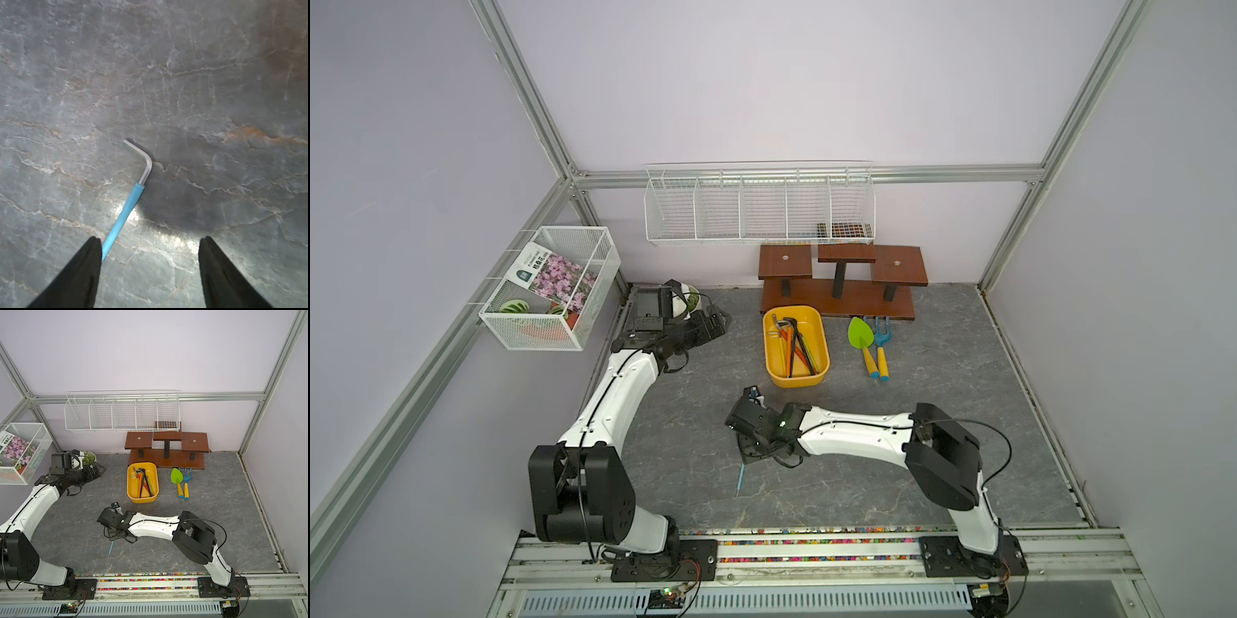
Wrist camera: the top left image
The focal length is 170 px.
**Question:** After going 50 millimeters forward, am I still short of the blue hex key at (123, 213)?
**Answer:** no

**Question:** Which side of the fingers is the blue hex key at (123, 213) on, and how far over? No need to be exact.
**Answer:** 18 millimeters to the left

